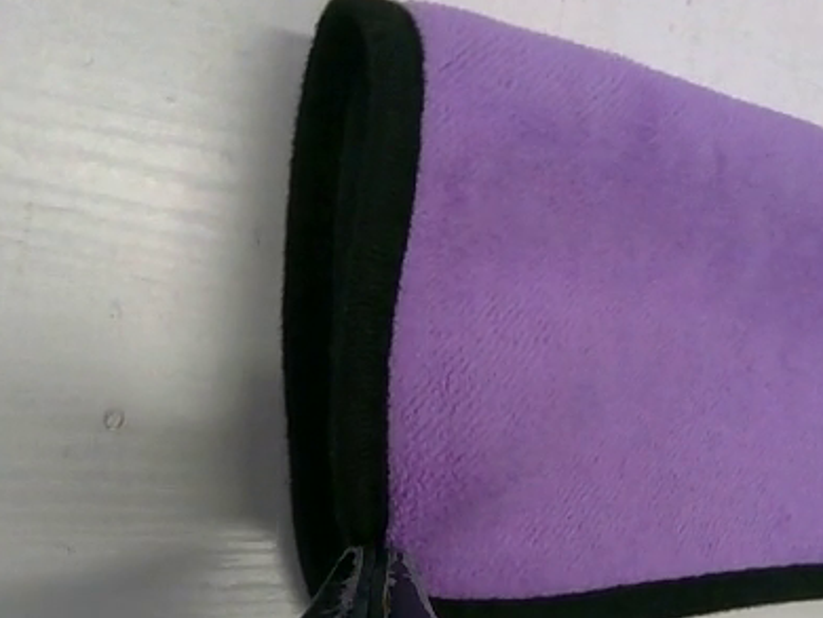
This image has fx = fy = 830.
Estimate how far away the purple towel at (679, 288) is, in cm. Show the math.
Physical size ~ 13.1 cm
Endpoints: (673, 79), (689, 612)
Size in pixels = sqrt((689 - 673)**2 + (612 - 79)**2) = 533 px
Distance from the camera = focal length * physical size / size in pixels = 830 * 13.1 / 533 = 20.4 cm
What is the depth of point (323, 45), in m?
0.158
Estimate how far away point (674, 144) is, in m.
0.186
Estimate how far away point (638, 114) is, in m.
0.180
